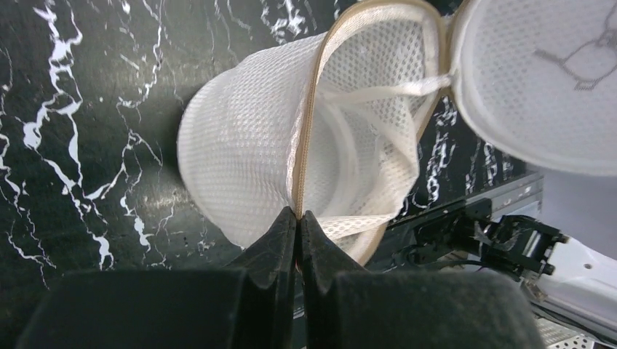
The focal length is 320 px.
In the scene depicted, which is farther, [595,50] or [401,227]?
[401,227]

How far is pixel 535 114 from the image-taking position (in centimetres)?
19.5

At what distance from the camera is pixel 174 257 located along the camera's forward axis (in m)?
0.318

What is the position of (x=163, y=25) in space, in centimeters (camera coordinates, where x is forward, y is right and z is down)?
(28.2, -12.6, -13.8)

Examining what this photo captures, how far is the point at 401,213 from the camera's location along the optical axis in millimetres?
474

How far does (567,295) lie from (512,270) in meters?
0.360

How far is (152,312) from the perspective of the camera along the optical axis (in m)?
0.030

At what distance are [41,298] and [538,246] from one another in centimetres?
56.0

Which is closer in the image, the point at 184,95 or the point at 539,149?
the point at 539,149

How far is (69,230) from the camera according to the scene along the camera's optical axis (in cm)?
27.0

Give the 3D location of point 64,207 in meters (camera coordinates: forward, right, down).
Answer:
(0.266, -0.204, 0.026)

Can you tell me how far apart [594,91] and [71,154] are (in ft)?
1.218

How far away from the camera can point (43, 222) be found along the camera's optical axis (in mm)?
260

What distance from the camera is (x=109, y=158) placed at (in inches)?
10.90

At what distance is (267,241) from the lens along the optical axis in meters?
0.101

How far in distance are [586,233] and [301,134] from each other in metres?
0.759

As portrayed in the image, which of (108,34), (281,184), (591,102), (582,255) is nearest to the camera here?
(281,184)

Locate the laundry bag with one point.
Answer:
(240, 167)
